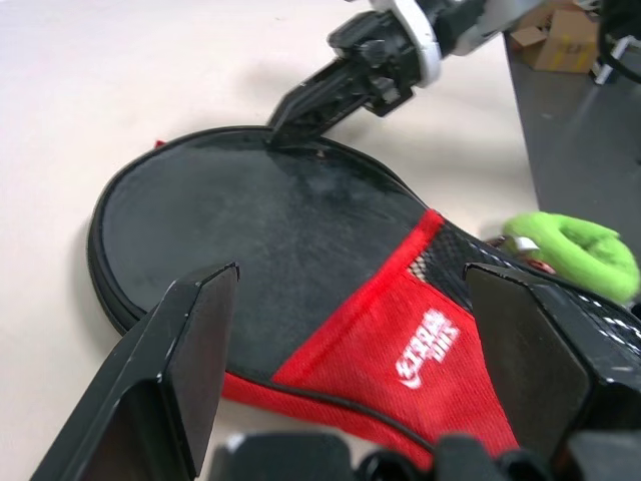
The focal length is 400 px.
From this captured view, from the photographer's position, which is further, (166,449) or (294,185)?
(294,185)

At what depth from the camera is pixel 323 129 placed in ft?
0.829

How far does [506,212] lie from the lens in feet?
0.845

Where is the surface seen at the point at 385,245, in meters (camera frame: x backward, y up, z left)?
(-0.203, -0.001, -0.034)

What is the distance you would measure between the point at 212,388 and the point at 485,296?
0.066m

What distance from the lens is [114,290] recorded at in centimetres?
16.7

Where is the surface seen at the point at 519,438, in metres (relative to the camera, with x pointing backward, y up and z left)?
(-0.076, -0.038, -0.039)

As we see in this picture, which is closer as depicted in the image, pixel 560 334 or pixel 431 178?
pixel 560 334

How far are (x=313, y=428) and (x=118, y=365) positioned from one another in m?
0.108

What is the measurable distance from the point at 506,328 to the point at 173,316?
2.65 inches

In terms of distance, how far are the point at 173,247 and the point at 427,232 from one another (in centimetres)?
12.8

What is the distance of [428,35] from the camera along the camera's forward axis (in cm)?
22.3

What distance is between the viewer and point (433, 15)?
22.4 cm

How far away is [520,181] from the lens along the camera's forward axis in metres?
0.281

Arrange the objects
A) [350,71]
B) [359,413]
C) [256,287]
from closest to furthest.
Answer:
[359,413] < [256,287] < [350,71]

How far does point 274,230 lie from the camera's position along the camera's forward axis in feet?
0.681

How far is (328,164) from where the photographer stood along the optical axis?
0.799ft

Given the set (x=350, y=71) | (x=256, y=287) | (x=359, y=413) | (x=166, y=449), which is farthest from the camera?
(x=350, y=71)

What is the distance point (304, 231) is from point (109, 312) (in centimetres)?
9.8

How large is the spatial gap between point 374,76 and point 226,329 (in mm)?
192

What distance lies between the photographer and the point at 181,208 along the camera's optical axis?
21.0 centimetres

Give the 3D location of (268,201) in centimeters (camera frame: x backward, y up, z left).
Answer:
(-22.1, 2.3, 2.8)
